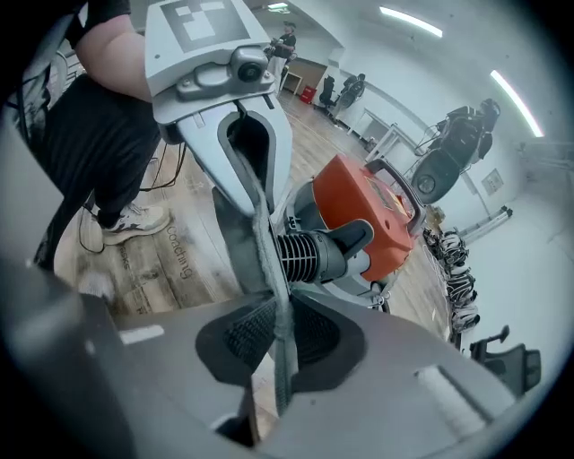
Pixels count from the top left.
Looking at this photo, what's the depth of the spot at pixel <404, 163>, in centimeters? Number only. 263.8
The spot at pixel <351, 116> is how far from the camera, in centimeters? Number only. 304.9
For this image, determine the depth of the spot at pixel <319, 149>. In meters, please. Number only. 1.421
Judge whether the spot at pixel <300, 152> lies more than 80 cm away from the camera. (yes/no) Yes.
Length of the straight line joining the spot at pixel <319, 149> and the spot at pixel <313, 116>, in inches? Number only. 72.1
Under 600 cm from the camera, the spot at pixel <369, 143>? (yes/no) Yes.
